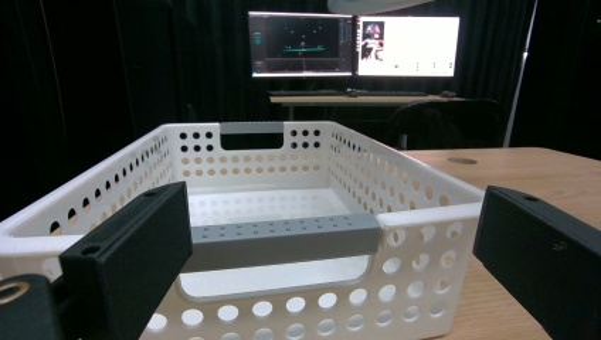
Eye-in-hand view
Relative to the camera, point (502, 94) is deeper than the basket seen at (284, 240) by 7.3 ft.
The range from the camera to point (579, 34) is 6.4 ft.
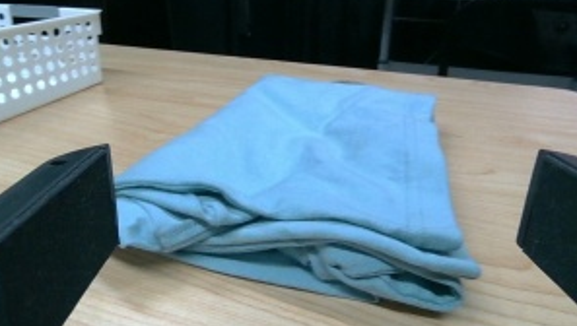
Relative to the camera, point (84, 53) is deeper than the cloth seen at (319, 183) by 0.7 ft.
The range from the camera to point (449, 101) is 1.5 ft.
